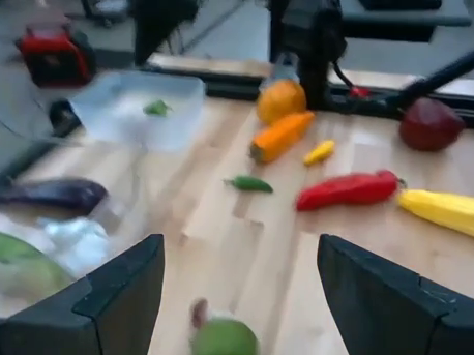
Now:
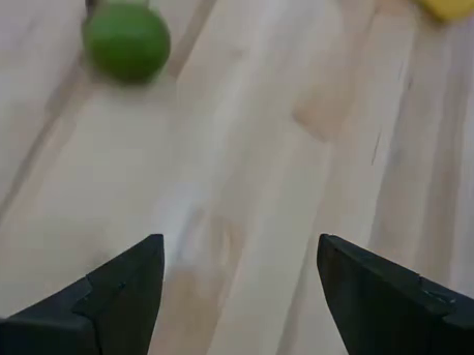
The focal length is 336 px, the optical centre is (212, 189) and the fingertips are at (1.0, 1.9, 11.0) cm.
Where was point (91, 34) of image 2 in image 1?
[198, 352]
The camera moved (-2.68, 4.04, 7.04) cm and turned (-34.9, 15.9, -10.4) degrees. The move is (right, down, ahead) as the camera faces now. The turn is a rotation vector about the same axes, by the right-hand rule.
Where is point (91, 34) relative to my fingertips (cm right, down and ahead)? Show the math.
In image 1: (198, 352)
Lens distortion: small
Corrected for the turn = (198, 352) rotated by (34.9, -15.9, 10.4) degrees = (94, 124)
Parallax in y = 124 - 34 = 90 px
Pixels from centre = 124 - 189 = -65 px
Depth = (focal length * move down - pixels from centre * move ahead) / parallax = (336 * 4.04 - (-65) * 7.04) / 90 = (1357.44 - (-457.6)) / 90 = 1815.04 / 90 = 20.2 cm
Right of the camera = (x - centre x) * depth / focal length = (91 - 212) * 20.2 / 336 = -7.3 cm
Down from the camera = (y - centre y) * depth / focal length = (34 - 189) * 20.2 / 336 = -9.3 cm
Offset = (right, down, depth) - fingertips = (-7.3, -9.3, 20.2) - (1.0, 1.9, 11.0) = (-8.3, -11.2, 9.2) cm
Between the fingers? no
